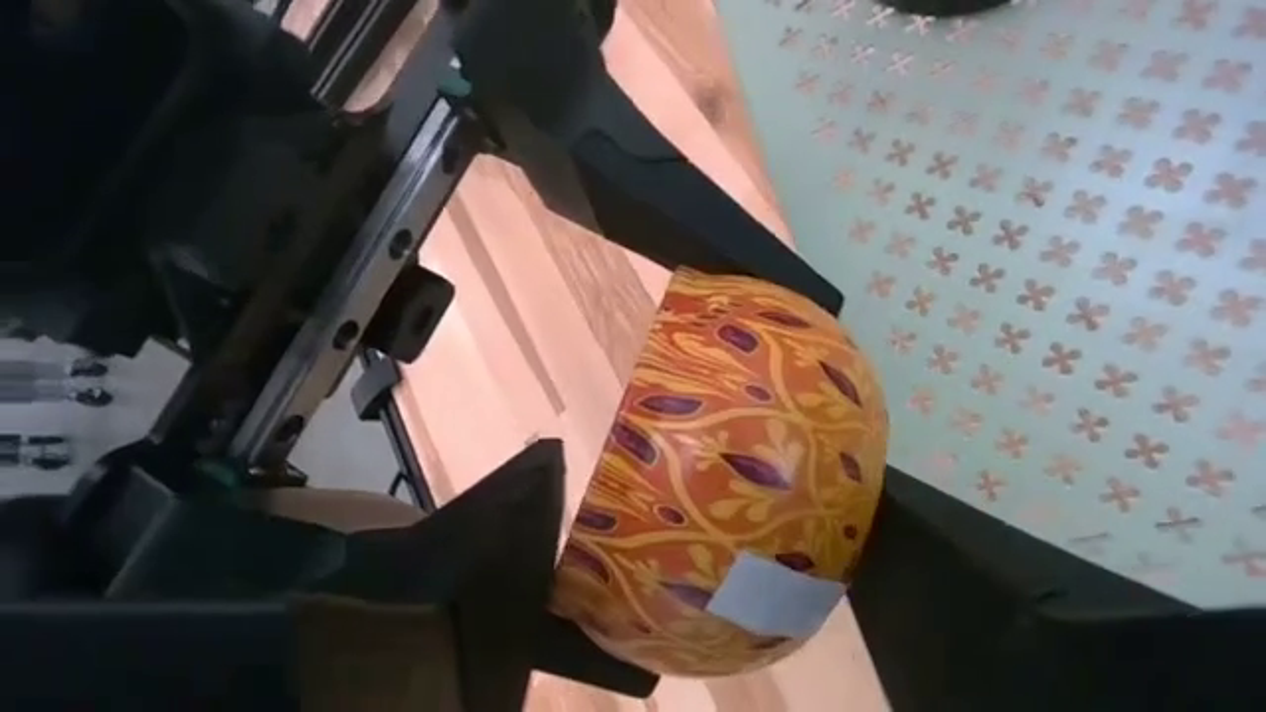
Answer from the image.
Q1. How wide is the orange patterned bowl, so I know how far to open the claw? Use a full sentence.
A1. The width of the orange patterned bowl is 36 millimeters.

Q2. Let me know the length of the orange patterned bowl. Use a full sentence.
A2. The longest side of the orange patterned bowl is approximately 55 millimeters.

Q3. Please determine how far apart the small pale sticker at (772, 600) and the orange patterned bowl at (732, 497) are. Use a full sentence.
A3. The orange patterned bowl at (732, 497) lies at a distance from the small pale sticker at (772, 600) of about 15 millimeters.

